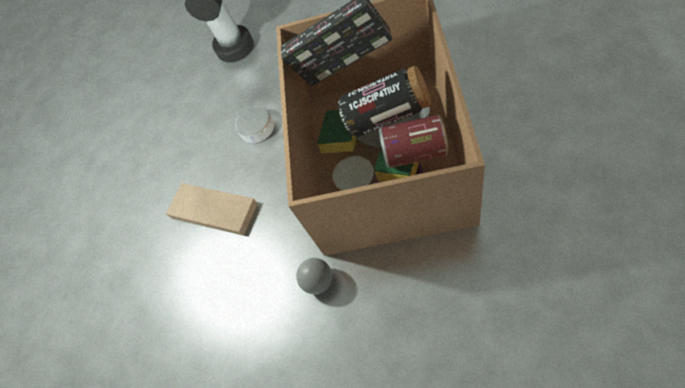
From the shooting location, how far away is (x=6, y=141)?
1272 millimetres

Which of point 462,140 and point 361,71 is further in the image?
point 361,71

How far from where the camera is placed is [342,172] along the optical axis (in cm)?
98.2

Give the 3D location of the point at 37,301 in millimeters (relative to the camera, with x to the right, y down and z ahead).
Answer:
(-655, 230, 1012)

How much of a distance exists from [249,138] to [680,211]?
84.5 centimetres

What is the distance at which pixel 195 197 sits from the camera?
3.334ft

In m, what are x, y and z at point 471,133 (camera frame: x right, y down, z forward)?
(0.195, -0.091, 0.714)

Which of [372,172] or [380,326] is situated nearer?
[380,326]

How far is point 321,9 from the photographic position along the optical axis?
1242mm

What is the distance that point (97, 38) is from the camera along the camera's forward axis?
1396 millimetres

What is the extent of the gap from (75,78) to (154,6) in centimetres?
31.2

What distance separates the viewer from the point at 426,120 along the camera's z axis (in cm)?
80.8

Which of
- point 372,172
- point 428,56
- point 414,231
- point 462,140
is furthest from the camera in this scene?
point 428,56

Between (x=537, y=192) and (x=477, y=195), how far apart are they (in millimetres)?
183

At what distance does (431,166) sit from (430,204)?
19.2 cm

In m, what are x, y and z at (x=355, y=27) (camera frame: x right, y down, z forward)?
(0.022, -0.293, 0.833)

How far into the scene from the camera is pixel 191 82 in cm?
122.1

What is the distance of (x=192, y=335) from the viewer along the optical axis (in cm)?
89.9

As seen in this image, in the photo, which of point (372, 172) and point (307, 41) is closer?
point (307, 41)

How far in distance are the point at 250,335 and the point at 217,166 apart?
40.0 centimetres

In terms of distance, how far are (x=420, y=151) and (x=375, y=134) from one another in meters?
0.222

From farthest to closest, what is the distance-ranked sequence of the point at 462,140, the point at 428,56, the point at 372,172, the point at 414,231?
the point at 428,56
the point at 372,172
the point at 414,231
the point at 462,140

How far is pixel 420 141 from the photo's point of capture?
799 millimetres
